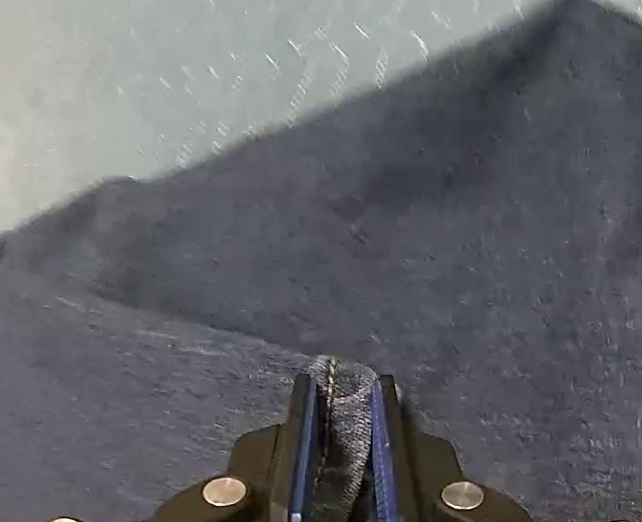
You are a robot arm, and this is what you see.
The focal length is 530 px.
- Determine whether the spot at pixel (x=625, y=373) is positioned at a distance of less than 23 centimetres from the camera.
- Yes
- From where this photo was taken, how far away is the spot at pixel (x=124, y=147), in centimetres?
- 25.7 centimetres
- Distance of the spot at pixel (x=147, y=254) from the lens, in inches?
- 7.1 inches
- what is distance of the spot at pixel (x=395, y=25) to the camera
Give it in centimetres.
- 21.2 centimetres
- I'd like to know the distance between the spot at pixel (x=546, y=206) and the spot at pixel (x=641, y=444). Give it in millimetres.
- 64 millimetres
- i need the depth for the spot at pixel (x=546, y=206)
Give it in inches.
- 5.0 inches
